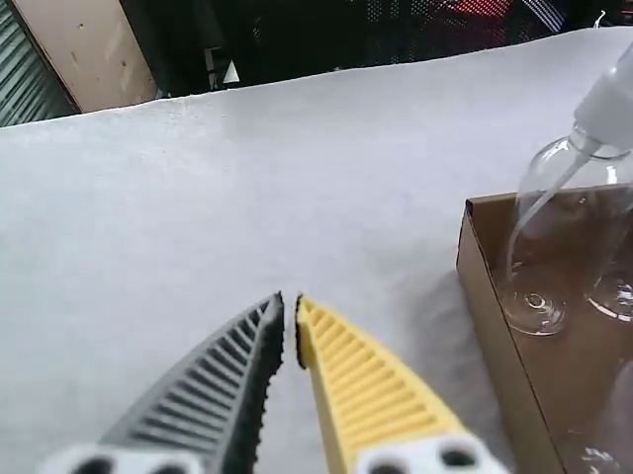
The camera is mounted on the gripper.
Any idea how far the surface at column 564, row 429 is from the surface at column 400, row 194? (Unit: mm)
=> Best guess: 172mm.
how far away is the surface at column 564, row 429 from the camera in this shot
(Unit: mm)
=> Depth: 186mm.
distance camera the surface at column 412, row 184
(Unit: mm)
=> The surface at column 412, row 184 sits about 316mm away.
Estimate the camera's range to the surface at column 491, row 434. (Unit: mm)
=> About 190mm from the camera.
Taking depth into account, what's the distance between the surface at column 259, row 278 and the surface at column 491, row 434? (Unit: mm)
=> About 146mm apart.
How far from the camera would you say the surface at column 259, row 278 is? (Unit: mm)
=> That's 269mm.
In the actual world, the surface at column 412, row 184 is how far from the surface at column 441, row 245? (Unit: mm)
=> It's about 62mm.
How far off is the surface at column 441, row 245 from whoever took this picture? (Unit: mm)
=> I'd estimate 271mm.
